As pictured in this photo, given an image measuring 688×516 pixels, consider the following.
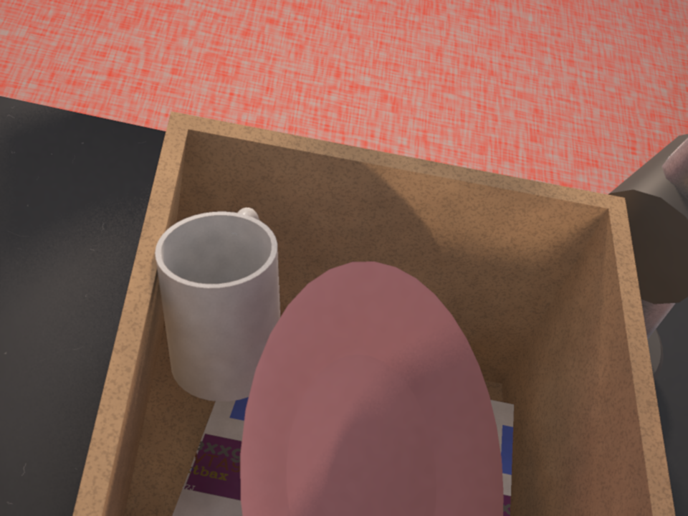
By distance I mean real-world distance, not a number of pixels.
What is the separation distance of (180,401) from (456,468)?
23.5 centimetres

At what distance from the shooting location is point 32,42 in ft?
6.110

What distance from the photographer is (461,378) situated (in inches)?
25.12

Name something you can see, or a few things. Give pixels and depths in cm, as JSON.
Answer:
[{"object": "mug", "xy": [218, 314], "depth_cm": 56.0}]

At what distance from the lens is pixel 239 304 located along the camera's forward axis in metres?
0.559

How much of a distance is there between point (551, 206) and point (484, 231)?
0.050m

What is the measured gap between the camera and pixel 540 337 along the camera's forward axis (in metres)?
0.761

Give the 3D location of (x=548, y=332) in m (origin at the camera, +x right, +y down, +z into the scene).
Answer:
(0.148, 0.054, 0.745)

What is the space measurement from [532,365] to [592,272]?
114 mm

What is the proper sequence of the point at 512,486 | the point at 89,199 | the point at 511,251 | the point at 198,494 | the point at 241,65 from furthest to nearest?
the point at 241,65 > the point at 89,199 > the point at 512,486 > the point at 511,251 > the point at 198,494

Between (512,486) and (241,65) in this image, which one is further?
(241,65)

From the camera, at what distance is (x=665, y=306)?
2.510ft

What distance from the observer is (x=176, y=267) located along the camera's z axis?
602 mm

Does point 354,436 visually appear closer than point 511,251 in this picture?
Yes

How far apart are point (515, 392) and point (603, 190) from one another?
47.58 inches

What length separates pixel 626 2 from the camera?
233.6 centimetres

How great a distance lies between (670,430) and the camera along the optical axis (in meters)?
0.845

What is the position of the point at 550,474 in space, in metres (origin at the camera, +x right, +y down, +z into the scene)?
(0.138, 0.145, 0.691)
